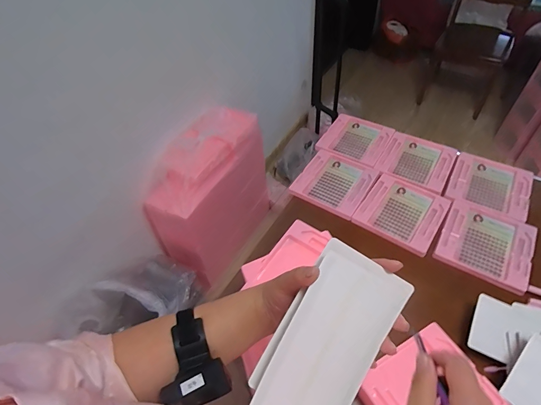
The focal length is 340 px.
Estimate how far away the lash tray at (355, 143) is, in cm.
105.8
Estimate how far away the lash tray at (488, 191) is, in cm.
91.4
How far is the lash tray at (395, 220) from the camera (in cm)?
86.7
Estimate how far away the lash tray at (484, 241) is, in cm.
79.2
